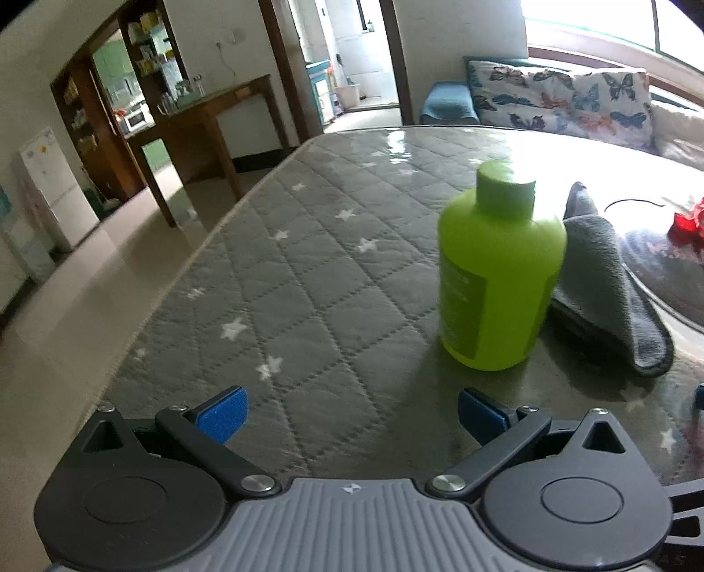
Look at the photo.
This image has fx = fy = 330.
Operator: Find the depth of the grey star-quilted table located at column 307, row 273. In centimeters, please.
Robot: 29.8 cm
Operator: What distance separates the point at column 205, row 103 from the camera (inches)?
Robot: 53.9 in
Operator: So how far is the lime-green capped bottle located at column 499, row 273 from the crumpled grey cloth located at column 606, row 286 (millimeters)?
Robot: 110 mm
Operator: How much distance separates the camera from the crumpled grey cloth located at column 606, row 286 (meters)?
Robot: 0.168 m
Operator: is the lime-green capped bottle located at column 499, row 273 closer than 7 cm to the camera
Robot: No
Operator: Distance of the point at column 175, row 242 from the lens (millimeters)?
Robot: 1968 mm
